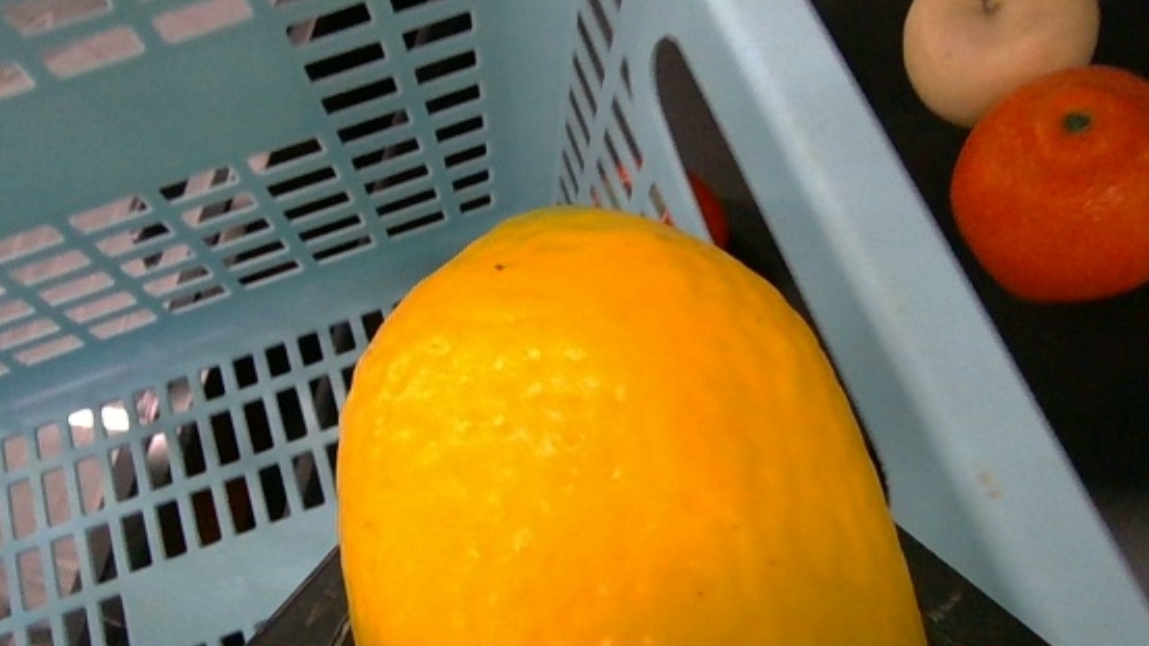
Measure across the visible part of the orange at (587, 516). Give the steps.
Real size ≈ 4.7 cm
Edge pixels: (341, 516), (890, 516)
Size in the image = 890 − 341 = 549 px
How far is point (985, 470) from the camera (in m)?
0.115
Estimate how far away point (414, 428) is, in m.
0.068
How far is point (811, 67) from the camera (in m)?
0.140
